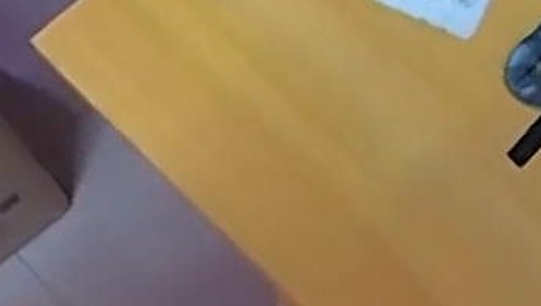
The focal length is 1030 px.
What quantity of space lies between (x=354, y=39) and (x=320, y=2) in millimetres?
22

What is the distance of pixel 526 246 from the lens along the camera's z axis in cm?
41.5

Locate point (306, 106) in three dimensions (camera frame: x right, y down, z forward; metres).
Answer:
(0.015, -0.020, 0.434)

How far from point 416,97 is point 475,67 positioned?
0.095ft

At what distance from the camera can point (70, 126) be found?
967mm

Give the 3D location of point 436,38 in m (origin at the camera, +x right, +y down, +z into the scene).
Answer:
(0.073, -0.050, 0.446)

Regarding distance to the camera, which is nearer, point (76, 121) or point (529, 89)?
point (529, 89)

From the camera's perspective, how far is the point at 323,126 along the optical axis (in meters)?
0.432

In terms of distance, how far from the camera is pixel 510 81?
0.434 m

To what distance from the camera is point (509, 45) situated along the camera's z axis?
441mm

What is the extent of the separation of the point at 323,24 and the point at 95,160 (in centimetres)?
55.8

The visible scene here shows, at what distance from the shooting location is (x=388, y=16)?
0.450m

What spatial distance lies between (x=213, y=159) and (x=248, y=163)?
0.015 metres

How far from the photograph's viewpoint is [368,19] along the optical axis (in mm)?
450

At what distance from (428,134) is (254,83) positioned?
76 millimetres

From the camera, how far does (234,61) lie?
0.437 m

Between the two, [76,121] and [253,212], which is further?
[76,121]

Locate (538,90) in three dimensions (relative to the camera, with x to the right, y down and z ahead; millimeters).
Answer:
(114, -26, 430)

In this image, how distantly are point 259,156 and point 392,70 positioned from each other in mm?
70

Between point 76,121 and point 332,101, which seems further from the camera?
point 76,121

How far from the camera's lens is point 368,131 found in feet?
1.417
